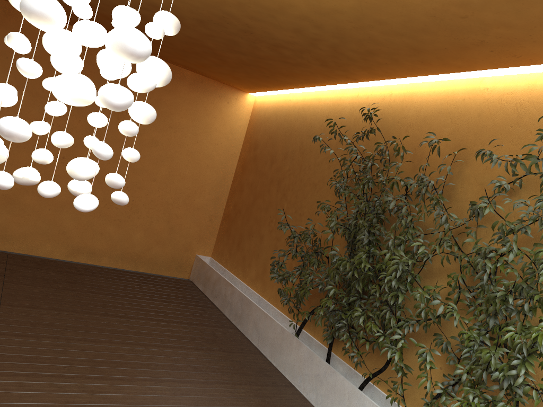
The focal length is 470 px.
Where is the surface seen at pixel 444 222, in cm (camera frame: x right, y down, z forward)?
(122, 14, 331)

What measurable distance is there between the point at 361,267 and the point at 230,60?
3.05 m

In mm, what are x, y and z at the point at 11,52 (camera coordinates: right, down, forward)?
(-3161, -1840, 5715)

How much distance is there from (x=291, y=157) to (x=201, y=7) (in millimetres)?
2415

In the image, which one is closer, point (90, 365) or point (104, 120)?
point (104, 120)

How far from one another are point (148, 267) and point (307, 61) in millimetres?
3960

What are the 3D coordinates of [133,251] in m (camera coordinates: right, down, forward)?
(-1.99, 0.69, 6.80)

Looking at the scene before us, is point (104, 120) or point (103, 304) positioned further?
point (103, 304)

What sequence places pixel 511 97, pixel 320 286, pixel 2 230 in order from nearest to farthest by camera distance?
pixel 511 97, pixel 320 286, pixel 2 230

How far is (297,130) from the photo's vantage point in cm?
591

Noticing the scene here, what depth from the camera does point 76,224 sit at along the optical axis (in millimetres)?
6379

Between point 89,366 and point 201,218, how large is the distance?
12.1ft

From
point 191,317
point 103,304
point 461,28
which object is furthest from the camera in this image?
point 191,317

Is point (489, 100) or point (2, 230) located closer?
point (489, 100)

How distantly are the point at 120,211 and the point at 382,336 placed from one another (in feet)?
14.5

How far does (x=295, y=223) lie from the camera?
5472 mm

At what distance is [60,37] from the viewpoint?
1.91 meters

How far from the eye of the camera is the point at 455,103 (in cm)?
380

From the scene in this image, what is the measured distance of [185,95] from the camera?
22.2 feet

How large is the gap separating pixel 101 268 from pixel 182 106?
2.54 m

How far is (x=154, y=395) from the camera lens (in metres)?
3.51

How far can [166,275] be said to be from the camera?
7.08 metres

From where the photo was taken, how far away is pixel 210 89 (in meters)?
6.91
